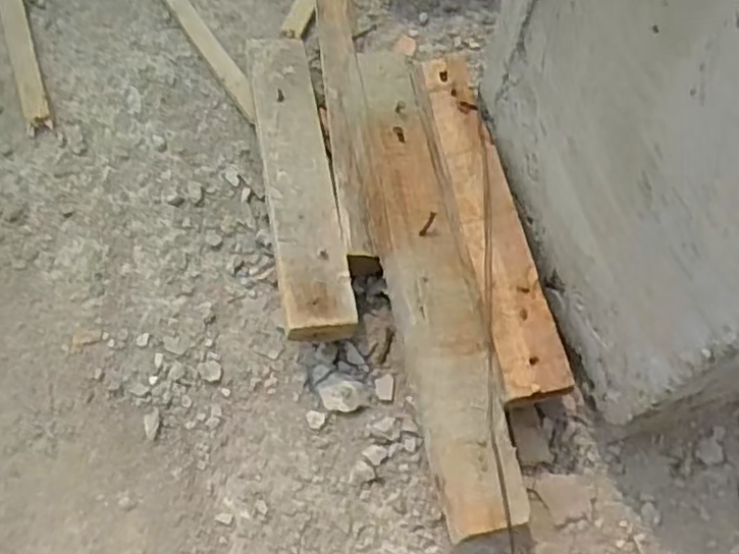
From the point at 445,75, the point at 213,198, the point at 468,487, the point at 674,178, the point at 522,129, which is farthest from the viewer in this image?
the point at 213,198

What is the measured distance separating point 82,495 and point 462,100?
1.445ft

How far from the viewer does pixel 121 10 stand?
796 mm

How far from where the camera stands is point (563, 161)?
0.510m

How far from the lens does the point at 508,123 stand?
584mm

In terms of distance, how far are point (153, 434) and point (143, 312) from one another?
113 mm

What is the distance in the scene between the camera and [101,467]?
0.580 m

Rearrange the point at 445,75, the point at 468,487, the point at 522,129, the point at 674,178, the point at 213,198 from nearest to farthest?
the point at 674,178 → the point at 468,487 → the point at 522,129 → the point at 445,75 → the point at 213,198

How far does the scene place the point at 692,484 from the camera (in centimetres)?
58.4

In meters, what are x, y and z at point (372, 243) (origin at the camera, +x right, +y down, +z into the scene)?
(0.002, -0.028, 0.613)

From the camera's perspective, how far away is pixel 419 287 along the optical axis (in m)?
0.566

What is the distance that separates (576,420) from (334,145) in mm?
307

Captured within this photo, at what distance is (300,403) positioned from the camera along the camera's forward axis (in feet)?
1.992

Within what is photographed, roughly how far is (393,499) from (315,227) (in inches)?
8.96

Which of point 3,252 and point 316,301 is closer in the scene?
point 316,301

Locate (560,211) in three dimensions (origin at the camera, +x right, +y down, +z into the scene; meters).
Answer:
(0.138, -0.048, 0.537)

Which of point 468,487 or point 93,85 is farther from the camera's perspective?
point 93,85

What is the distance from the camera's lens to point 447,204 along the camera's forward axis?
23.47 inches

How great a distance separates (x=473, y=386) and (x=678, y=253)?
187 millimetres

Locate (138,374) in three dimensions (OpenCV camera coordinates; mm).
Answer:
(-196, 82, 619)

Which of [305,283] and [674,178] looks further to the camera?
[305,283]

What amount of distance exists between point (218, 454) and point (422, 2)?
52.5 cm

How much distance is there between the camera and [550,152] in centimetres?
52.5
